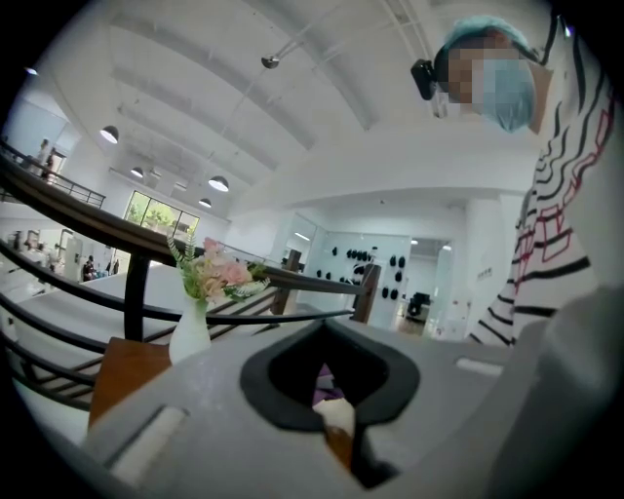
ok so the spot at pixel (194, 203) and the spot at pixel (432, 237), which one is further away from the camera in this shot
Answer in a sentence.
That would be the spot at pixel (194, 203).
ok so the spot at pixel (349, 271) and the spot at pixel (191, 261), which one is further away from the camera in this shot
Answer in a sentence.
That would be the spot at pixel (349, 271).
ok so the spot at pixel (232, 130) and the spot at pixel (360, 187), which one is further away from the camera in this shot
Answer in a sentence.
That would be the spot at pixel (232, 130).
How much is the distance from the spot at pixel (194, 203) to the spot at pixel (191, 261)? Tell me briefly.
Around 6.21 metres, point to point.
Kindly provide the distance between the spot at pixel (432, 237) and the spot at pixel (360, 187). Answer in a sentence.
I get 2.20 metres.
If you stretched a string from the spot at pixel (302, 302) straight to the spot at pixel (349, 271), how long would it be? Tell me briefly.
approx 1.56 metres
